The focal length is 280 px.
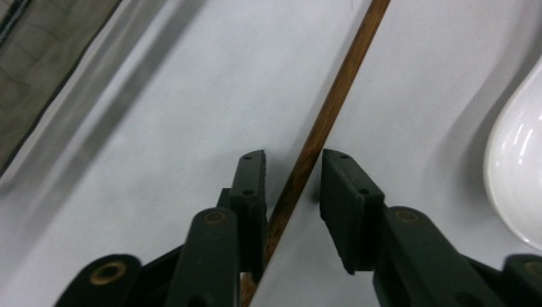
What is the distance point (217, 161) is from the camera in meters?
0.108

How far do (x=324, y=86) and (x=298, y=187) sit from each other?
0.040 m

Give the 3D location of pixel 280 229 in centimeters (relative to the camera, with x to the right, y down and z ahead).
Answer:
(0.4, 3.0, 11.1)

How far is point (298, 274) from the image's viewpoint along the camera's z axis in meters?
0.114

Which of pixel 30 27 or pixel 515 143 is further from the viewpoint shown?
pixel 515 143

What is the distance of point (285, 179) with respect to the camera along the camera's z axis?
0.359ft

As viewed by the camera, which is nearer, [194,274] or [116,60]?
[194,274]

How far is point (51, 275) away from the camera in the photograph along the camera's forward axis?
0.363 ft

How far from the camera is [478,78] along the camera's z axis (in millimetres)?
108

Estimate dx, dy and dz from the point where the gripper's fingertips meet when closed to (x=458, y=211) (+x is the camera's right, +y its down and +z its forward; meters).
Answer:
(0.068, 0.016, 0.000)

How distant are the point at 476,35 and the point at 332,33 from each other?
56mm

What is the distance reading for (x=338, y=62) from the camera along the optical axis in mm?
105

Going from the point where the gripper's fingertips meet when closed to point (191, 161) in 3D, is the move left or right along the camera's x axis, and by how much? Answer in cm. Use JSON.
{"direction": "left", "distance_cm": 4.0}

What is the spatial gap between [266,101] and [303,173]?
31 mm

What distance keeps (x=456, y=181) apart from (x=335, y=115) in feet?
0.187

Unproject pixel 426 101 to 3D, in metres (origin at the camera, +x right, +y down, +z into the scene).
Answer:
(0.061, -0.020, 0.108)

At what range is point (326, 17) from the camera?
10.3 cm

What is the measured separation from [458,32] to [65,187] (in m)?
0.163

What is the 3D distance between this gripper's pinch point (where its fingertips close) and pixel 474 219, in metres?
0.078

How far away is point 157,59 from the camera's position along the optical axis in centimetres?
10.3

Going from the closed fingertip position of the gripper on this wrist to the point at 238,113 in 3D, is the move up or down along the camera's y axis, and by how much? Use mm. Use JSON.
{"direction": "up", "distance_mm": 23}

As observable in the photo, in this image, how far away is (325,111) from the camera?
0.107m

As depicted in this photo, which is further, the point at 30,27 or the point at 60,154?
the point at 60,154

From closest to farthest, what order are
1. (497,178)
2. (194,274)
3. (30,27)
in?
(194,274) < (30,27) < (497,178)

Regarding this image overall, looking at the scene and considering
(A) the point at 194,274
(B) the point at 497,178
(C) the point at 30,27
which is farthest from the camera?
(B) the point at 497,178

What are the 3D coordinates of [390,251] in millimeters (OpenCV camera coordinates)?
(27, 22, 62)
